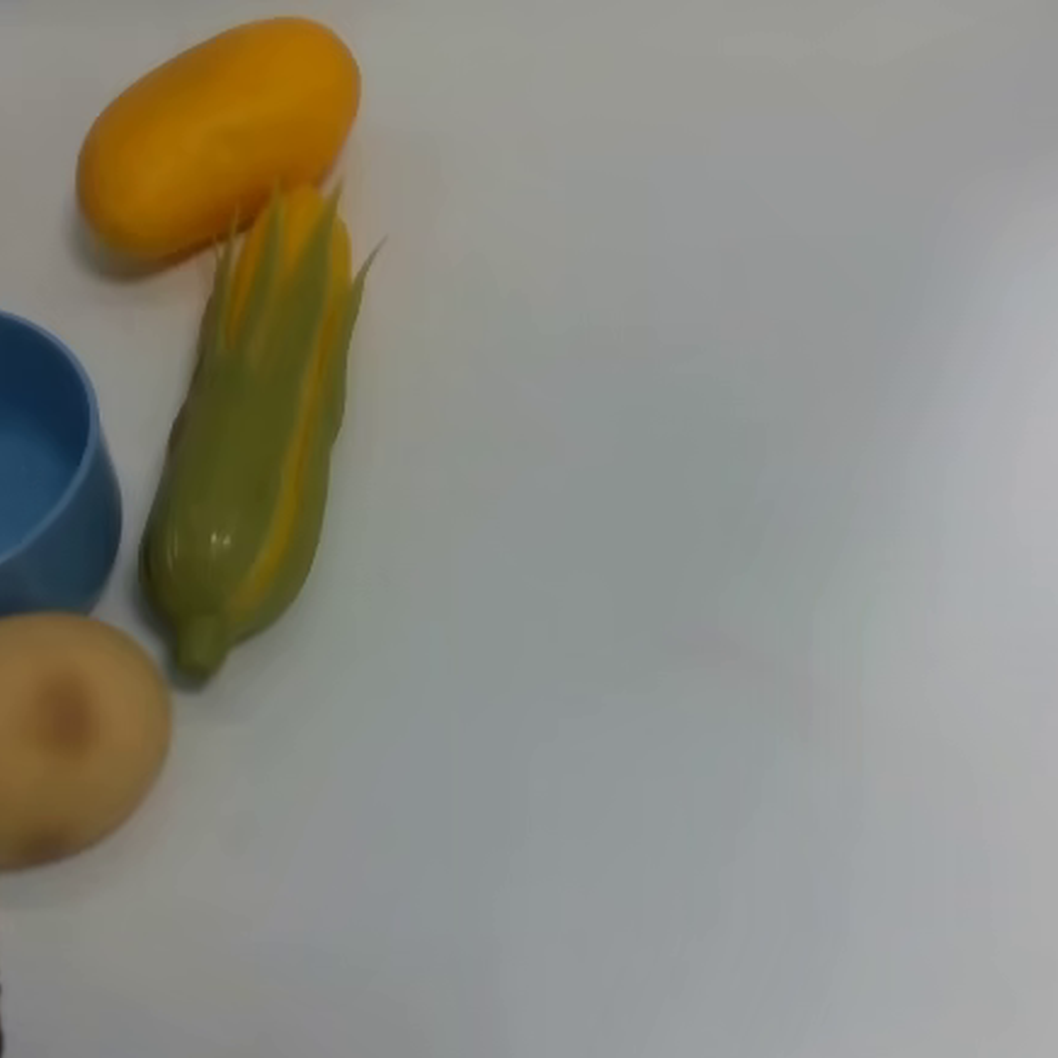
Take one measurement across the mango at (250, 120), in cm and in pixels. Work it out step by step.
Real span: about 11.5 cm
Edge pixels: (84, 213), (355, 62)
Apparent span = sqrt((355 - 84)^2 + (213 - 62)^2) = 310 px
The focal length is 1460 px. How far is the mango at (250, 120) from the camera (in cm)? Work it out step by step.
Depth = focal length * real span / apparent span = 1460 * 11.5 / 310 = 54.2 cm
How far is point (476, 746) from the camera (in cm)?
42.4
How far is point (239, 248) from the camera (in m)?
0.516
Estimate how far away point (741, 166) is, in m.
0.591
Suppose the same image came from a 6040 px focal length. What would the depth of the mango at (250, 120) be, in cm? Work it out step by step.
Depth = focal length * real span / apparent span = 6040 * 11.5 / 310 = 224.1 cm
